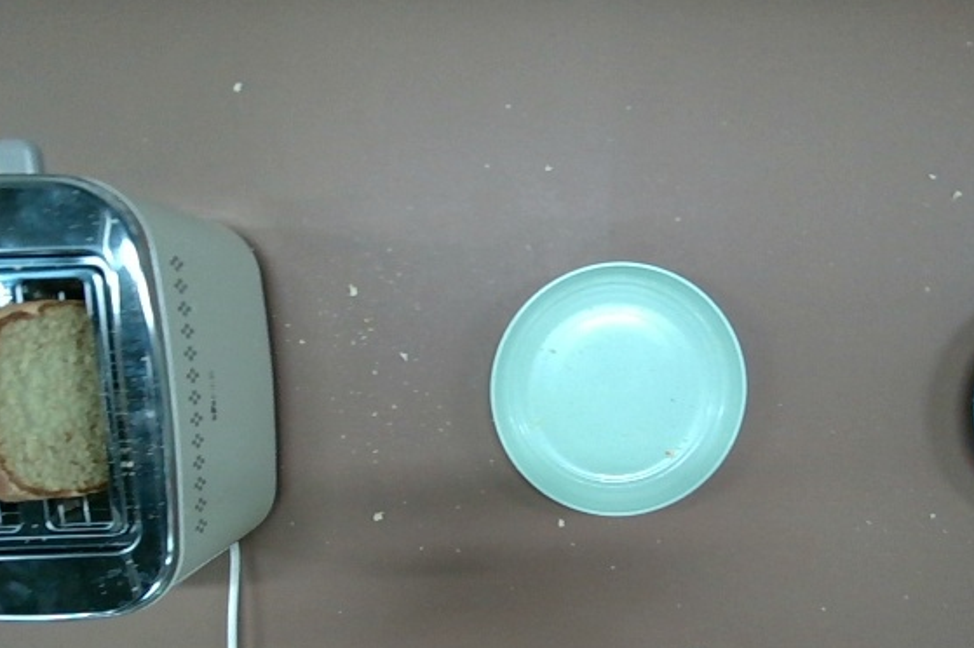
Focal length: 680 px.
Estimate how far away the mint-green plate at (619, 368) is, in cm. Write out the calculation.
Physical size: about 19.7 cm
Opposite edges: (492, 389), (744, 389)
Apparent size = 744 - 492 = 252 px
Distance = focal length * physical size / apparent size = 680 * 19.7 / 252 = 53.2 cm
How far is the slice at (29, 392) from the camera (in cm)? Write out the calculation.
Physical size: about 10.3 cm
Opposite edges: (22, 303), (39, 499)
Apparent size = sqrt((39 - 22)^2 + (499 - 303)^2) = 197 px
Distance = focal length * physical size / apparent size = 680 * 10.3 / 197 = 35.6 cm
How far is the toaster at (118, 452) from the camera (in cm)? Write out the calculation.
Physical size: about 23.5 cm
Opposite edges: (118, 192), (118, 614)
Apparent size = 614 - 192 = 422 px
Distance = focal length * physical size / apparent size = 680 * 23.5 / 422 = 37.9 cm
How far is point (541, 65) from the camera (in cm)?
51.7
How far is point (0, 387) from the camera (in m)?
0.330
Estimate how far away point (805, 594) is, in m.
0.570
